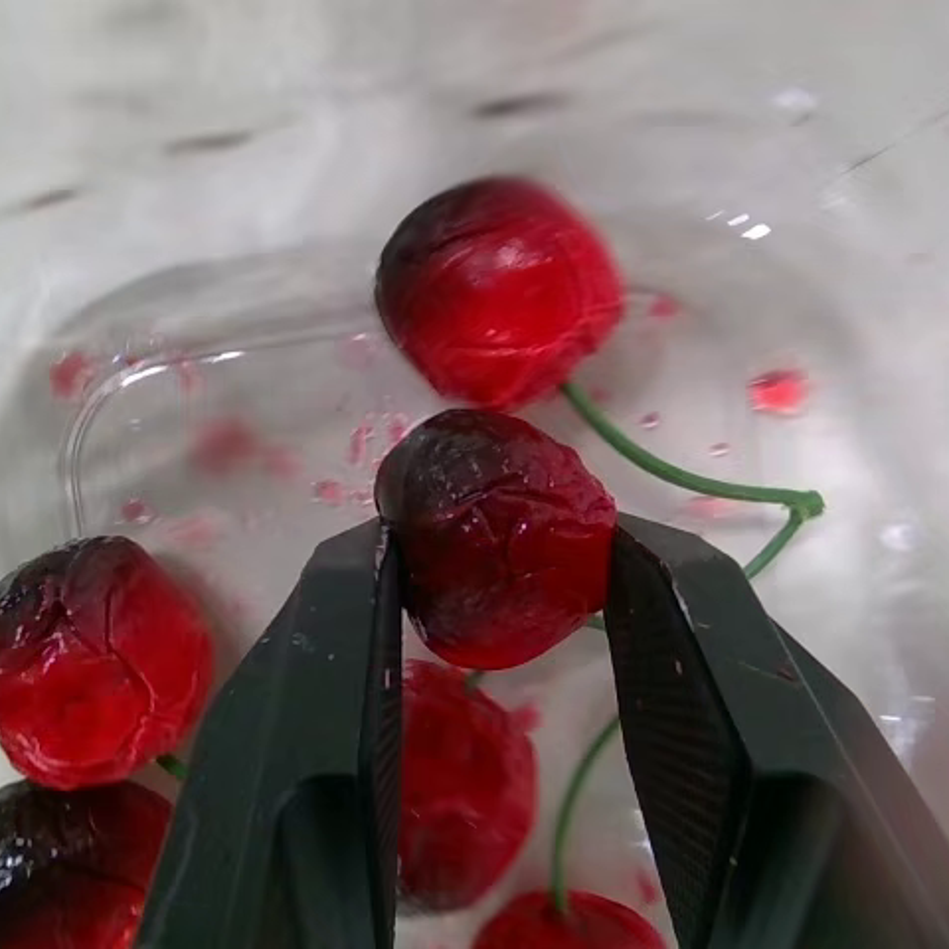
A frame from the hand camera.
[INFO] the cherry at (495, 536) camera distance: 3.4 inches
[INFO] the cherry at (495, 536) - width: 1.0 inches
